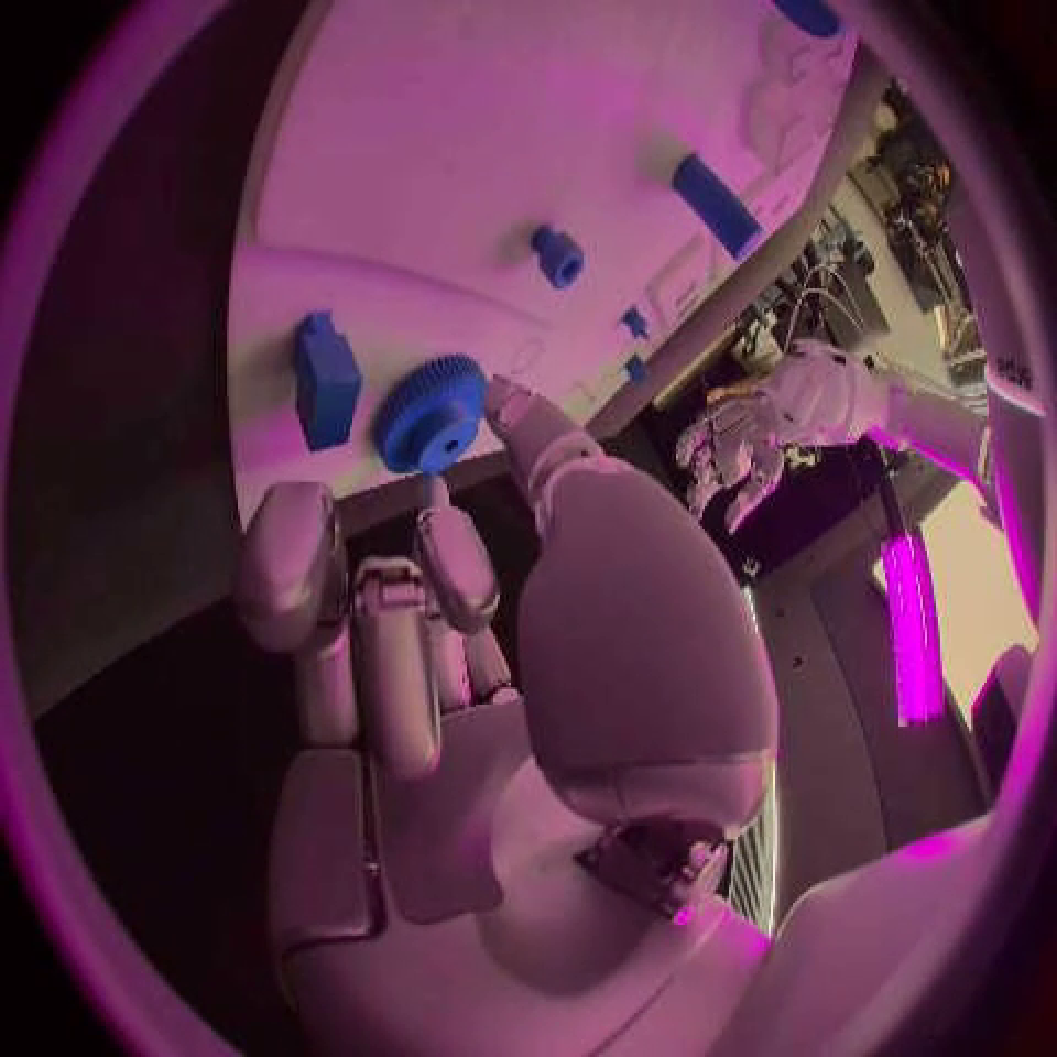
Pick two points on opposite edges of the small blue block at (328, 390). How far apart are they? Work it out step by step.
Real size: about 3.1 cm
Edges: (324, 311), (332, 447)
Apparent size = sqrt((332 - 324)^2 + (447 - 311)^2) = 136 px
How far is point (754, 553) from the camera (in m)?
2.328
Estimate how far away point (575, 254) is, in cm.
7.3
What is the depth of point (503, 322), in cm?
12.3
